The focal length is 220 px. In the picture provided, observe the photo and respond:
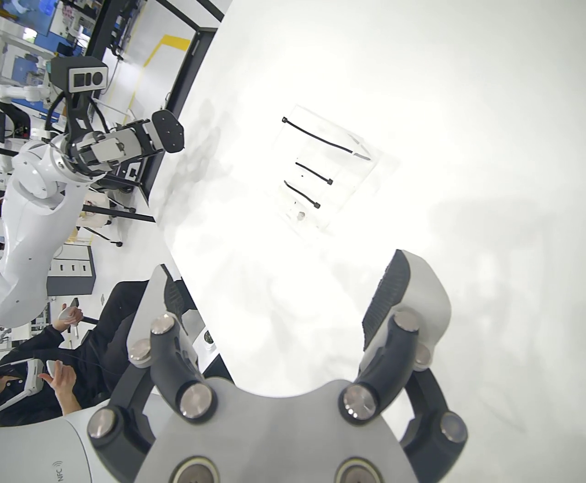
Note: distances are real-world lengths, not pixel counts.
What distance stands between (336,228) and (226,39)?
0.441 metres

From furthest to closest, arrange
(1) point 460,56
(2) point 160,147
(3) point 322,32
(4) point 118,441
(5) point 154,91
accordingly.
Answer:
(5) point 154,91, (2) point 160,147, (3) point 322,32, (1) point 460,56, (4) point 118,441

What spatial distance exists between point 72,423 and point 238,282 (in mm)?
364

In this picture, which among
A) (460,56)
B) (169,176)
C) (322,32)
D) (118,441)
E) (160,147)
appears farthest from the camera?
(169,176)

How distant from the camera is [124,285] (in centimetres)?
106.0

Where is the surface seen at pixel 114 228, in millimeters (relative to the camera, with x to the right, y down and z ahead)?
(-1972, -88, 2529)

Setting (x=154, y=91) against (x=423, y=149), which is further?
(x=154, y=91)

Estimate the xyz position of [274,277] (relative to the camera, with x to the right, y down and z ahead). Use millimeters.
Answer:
(-15, 54, 286)

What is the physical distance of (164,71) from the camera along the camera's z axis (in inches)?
80.19

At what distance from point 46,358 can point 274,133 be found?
142.8cm

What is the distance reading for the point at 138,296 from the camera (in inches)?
41.55

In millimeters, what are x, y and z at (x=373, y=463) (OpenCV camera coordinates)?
(20, 52, 47)

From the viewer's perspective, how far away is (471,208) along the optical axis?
16.6 cm

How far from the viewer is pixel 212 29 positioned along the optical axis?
30.68 inches

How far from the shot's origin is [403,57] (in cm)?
20.7

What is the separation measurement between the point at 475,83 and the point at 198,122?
436 millimetres

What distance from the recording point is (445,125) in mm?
181

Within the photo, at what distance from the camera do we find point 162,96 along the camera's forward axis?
1.983 meters

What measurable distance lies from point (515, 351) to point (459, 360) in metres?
0.038

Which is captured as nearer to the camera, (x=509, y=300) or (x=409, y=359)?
(x=409, y=359)

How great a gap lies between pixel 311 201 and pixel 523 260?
0.190 m

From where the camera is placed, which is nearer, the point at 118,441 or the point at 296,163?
the point at 118,441

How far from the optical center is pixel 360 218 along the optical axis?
0.222m
